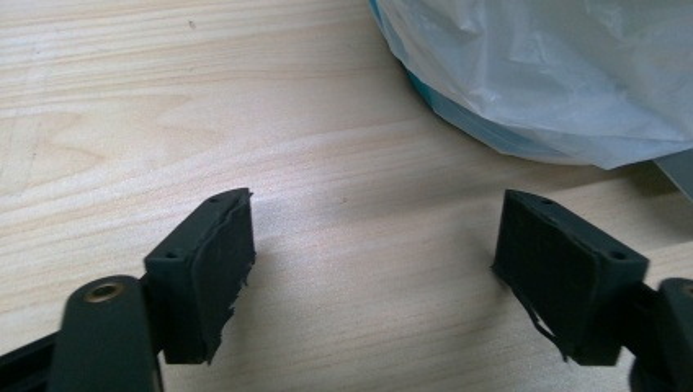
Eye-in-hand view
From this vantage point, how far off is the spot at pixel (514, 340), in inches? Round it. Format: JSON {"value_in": 4}
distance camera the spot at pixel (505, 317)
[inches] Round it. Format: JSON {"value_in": 4}
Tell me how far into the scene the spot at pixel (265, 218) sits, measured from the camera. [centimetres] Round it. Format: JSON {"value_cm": 11}
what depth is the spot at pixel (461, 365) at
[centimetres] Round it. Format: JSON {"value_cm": 9}
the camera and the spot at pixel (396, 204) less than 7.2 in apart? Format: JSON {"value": true}
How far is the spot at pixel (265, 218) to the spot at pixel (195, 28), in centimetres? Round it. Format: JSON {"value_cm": 10}
